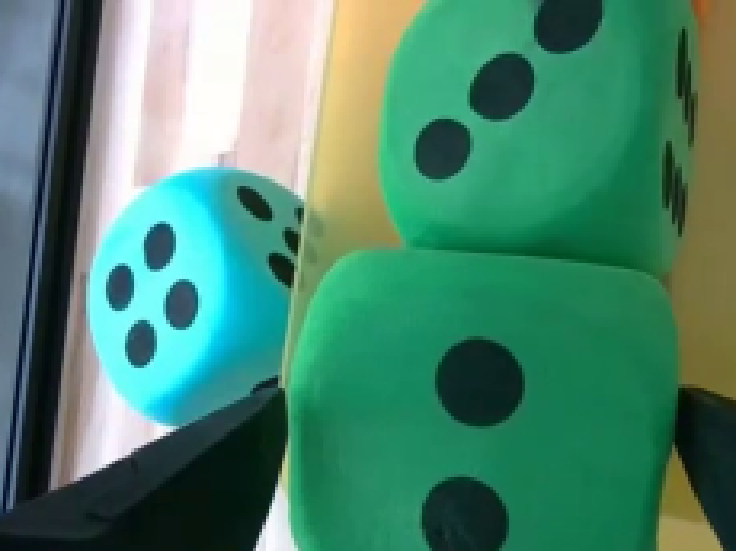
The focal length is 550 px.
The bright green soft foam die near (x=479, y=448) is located 1.0 cm from the end effector's fingertips.
